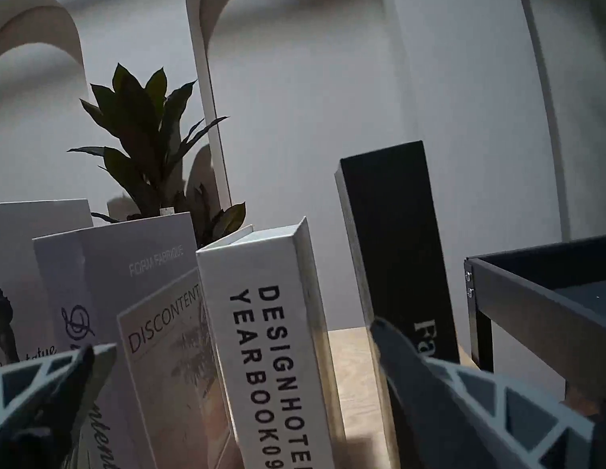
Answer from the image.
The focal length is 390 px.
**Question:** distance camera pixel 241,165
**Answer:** 1719 mm

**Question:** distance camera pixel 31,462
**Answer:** 63 mm

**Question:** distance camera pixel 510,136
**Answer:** 1480 mm

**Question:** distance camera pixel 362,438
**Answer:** 366 mm

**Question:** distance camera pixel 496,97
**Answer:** 1469 mm

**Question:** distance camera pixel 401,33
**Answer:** 1466 mm

